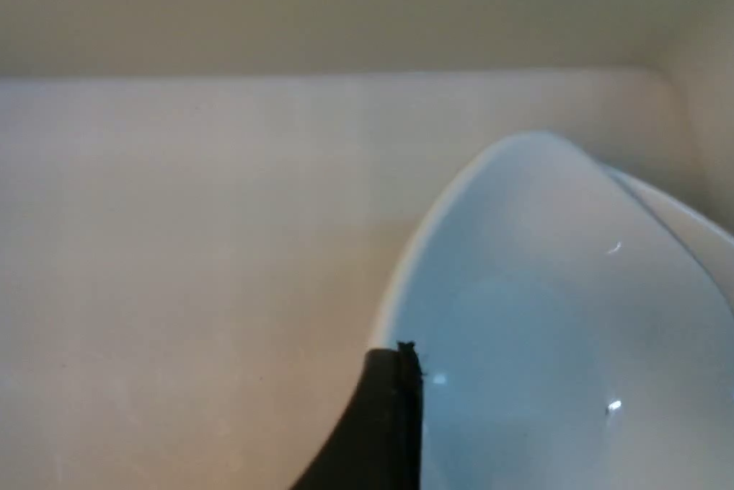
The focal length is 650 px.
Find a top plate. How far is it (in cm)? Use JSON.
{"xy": [566, 317], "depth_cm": 21.6}
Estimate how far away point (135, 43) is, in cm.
22.8
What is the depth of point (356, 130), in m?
0.256
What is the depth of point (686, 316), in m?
0.208
